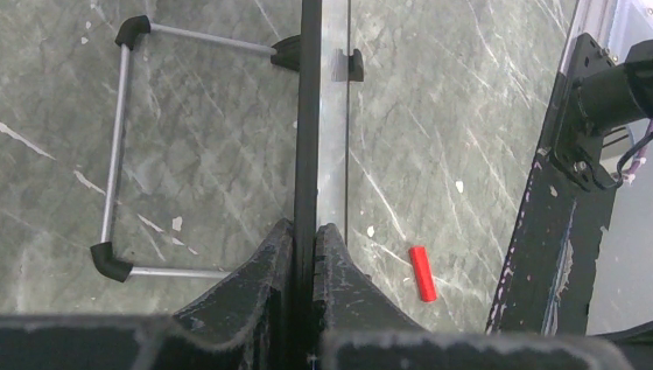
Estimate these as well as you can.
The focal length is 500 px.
Could you estimate how far the point at (51, 190) is from the camera? Tell me briefly.
Answer:
Estimated at 26.8 cm.
How far back from the lens is the point at (12, 172)? Tell me briefly.
Answer:
Its depth is about 26.0 cm.
dist the point at (12, 172) to the point at (51, 190)? Tell me briefly.
Answer:
approx 2.1 cm
